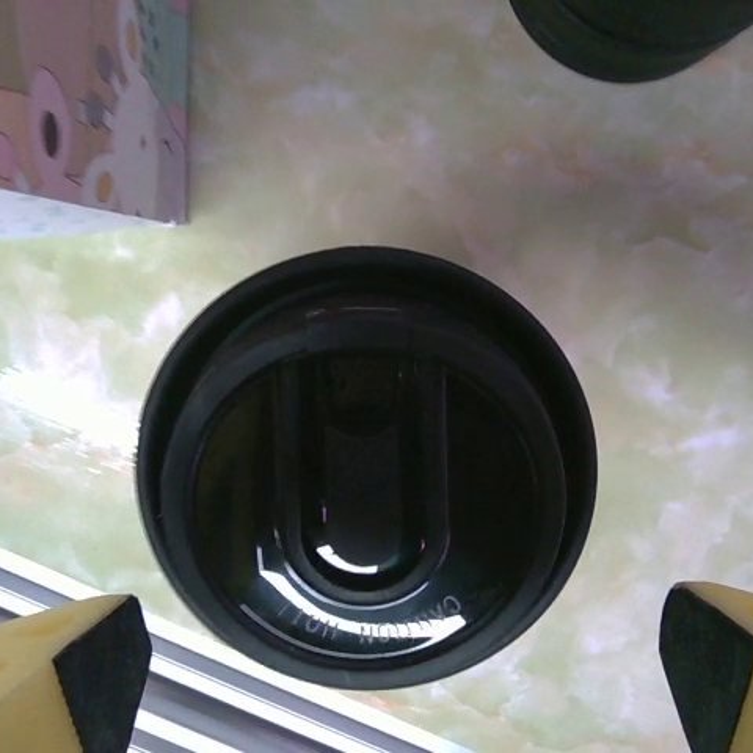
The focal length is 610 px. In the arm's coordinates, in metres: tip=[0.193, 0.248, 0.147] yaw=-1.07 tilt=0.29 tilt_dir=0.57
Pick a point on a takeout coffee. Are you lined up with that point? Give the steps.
Takeout coffee: pixel (366, 487)
Spot straight below the gripper: (405, 574)
Error right in the image: about -0.007 m
Error up in the image: about 0.016 m
Image right, in the arm's axes = (cos(yaw), sin(yaw)) = (cos(-1.07), sin(-1.07)) = (0.480, -0.877)
Image up, in the arm's axes = (-sin(yaw), cos(yaw)) = (0.877, 0.480)
Move = error right * image right + error up * image up = -0.007 * (0.480, -0.877) + 0.016 * (0.877, 0.480) = (0.011, 0.014) m
New position = tip + move = (0.193, 0.248) + (0.011, 0.014) = (0.204, 0.262) m
Distance to move = sqrt(0.011^2 + 0.014^2) = 0.018 m
Lined up (within 0.02 m)? 0.018 < 0.02, so yes
